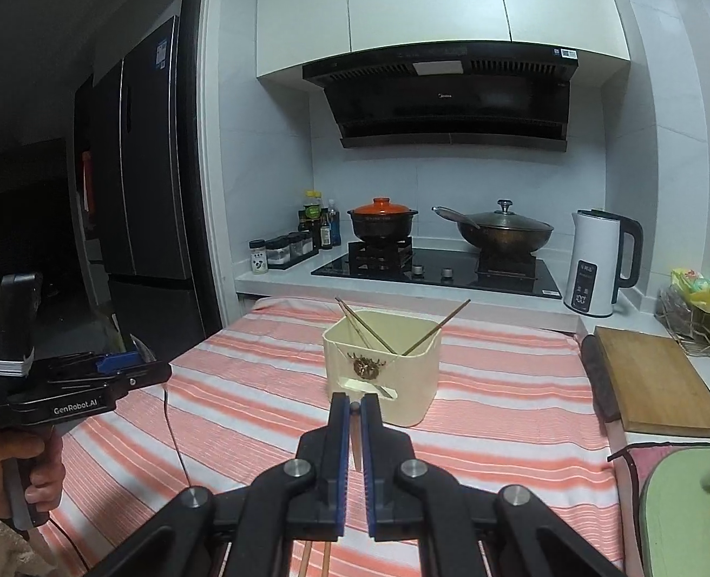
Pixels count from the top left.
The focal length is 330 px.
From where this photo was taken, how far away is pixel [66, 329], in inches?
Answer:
105.5 inches.
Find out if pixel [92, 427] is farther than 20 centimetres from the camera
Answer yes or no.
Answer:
Yes
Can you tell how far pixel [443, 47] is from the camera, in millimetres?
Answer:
Looks like 775 millimetres.
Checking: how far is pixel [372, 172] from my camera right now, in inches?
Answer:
I'd estimate 53.9 inches.
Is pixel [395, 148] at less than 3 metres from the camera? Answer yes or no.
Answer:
Yes
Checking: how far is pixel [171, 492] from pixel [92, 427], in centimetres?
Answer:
They're about 26.2 centimetres apart.
